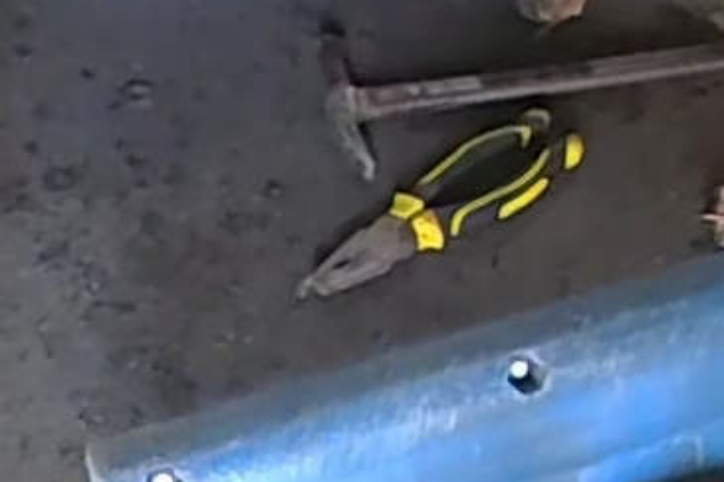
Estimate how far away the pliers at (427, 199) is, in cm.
77.7
